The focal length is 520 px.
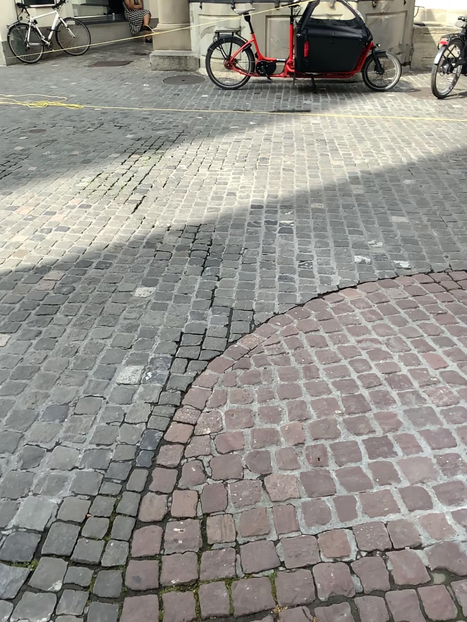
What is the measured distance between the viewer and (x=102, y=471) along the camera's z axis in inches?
69.7

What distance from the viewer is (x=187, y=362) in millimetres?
2279

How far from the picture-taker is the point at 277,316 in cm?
258

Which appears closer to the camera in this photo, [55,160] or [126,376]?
[126,376]

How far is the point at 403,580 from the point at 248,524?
1.51 ft

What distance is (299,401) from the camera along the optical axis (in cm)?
204

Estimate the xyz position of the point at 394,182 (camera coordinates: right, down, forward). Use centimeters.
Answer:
(132, -99, 421)

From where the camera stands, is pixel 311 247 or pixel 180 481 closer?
pixel 180 481

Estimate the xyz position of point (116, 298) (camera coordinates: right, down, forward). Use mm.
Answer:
(-612, -29, 2734)

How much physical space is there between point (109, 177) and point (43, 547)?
3.39 meters

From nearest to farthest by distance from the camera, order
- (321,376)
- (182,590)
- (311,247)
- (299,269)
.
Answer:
1. (182,590)
2. (321,376)
3. (299,269)
4. (311,247)

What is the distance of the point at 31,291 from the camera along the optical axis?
2812 millimetres

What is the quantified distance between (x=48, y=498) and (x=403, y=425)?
1.26m

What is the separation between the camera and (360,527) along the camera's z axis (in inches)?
61.1

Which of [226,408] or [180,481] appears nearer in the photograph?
[180,481]

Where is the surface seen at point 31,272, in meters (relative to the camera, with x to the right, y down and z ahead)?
(-1.16, -0.19, 3.00)

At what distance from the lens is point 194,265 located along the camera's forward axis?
3049mm

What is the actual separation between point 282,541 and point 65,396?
3.46ft

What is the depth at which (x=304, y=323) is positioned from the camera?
8.26 feet

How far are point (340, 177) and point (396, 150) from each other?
103 centimetres

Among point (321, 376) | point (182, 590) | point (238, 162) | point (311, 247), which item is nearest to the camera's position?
point (182, 590)

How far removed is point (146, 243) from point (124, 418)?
5.11 feet

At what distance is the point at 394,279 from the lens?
2.90 meters
